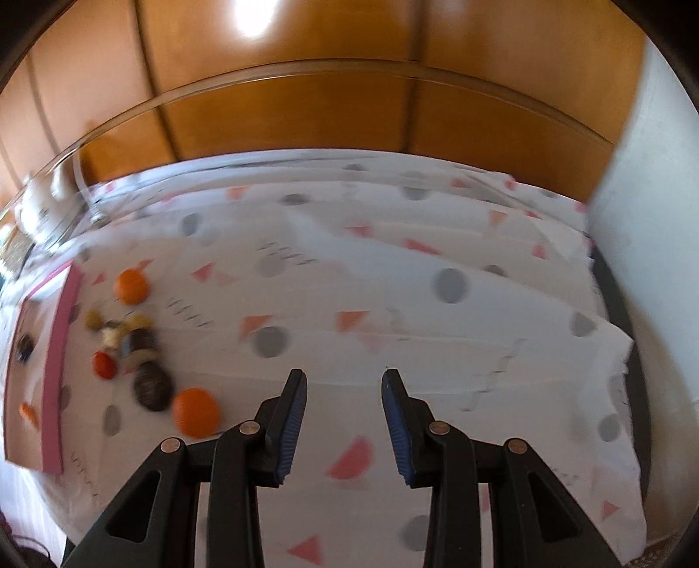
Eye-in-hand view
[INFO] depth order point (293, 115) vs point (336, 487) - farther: point (293, 115)
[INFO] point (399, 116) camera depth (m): 0.294
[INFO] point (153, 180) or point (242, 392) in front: point (242, 392)
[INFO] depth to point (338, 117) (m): 0.304
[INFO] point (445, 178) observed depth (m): 0.332
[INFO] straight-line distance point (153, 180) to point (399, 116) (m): 0.418
